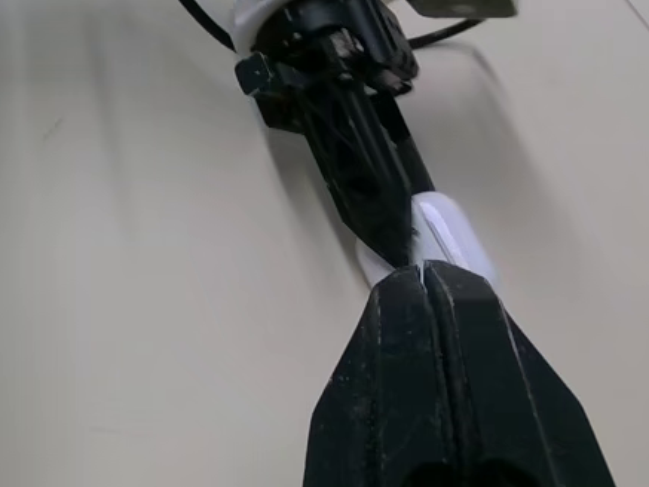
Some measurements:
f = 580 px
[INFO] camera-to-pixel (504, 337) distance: 7 cm.
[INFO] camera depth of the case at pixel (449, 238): 20 cm.
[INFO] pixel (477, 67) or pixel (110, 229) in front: Pixel (110, 229).
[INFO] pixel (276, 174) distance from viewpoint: 26 cm.
